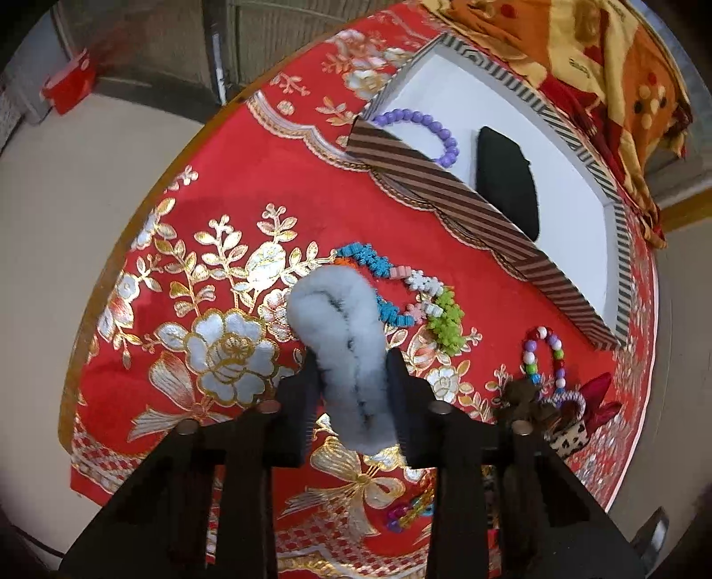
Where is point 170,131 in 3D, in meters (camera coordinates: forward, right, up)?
(0.913, -0.851, 0.747)

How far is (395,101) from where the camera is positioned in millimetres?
185

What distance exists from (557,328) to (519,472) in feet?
0.66

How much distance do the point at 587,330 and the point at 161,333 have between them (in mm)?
337

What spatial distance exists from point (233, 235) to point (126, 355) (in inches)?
3.74

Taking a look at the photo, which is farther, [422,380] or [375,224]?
[375,224]

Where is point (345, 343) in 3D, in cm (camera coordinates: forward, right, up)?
(10.9, -0.3, -2.1)

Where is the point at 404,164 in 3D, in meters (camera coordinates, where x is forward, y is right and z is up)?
(0.151, 0.031, 0.076)

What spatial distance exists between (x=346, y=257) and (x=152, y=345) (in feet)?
0.40

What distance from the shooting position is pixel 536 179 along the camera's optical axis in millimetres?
215

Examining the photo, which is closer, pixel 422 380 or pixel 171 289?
pixel 422 380

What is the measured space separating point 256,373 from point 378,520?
0.13 metres

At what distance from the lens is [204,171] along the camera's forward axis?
0.13 m

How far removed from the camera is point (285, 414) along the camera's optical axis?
7.8 centimetres

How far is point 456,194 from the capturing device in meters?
0.15

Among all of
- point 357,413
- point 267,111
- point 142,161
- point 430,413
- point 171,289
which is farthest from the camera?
point 142,161

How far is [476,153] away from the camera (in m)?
0.20

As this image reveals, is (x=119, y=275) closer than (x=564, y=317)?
Yes

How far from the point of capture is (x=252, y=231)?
14.5 cm

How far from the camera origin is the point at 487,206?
0.476 ft

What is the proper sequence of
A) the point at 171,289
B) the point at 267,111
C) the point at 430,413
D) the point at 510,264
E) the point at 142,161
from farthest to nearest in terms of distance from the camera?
the point at 142,161 → the point at 510,264 → the point at 267,111 → the point at 171,289 → the point at 430,413

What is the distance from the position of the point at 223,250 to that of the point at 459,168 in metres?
0.18

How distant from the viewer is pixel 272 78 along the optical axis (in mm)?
149
